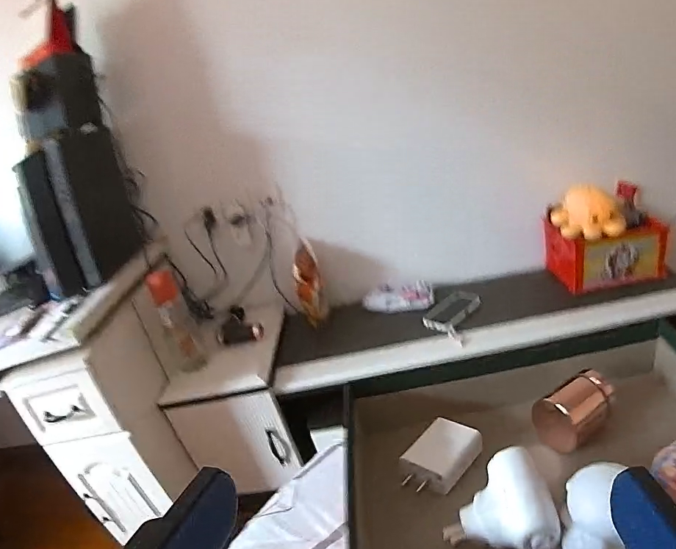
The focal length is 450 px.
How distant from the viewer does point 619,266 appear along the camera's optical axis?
1051 mm

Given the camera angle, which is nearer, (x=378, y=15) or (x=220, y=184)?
(x=378, y=15)

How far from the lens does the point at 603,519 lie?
6.79 inches

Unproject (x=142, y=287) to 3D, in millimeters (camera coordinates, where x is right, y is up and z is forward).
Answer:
(-494, -19, 1068)

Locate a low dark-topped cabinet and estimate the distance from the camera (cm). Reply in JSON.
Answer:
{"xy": [504, 313], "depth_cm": 107.6}

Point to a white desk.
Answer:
(26, 372)

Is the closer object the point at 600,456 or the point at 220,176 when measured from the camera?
the point at 600,456

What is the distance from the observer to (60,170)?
0.861 meters

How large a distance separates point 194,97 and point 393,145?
560mm

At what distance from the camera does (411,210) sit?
4.061 feet

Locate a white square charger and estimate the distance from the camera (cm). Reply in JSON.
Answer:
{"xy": [441, 454], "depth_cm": 28.9}

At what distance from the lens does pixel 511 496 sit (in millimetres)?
213

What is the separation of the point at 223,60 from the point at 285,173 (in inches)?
14.46

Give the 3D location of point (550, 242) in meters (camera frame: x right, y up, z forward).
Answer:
(0.600, 0.104, 1.192)

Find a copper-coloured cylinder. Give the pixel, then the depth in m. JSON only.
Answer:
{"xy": [572, 420], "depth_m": 0.259}

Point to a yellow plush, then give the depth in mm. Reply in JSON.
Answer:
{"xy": [592, 214], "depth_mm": 1022}

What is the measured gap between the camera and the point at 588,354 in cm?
32.4

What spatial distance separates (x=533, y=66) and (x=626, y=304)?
0.698 meters

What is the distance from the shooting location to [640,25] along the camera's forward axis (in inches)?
39.31

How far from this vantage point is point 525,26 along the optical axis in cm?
104.0

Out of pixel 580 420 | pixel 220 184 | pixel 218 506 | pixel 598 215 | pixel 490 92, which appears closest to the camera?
pixel 218 506

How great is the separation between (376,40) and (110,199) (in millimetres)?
780
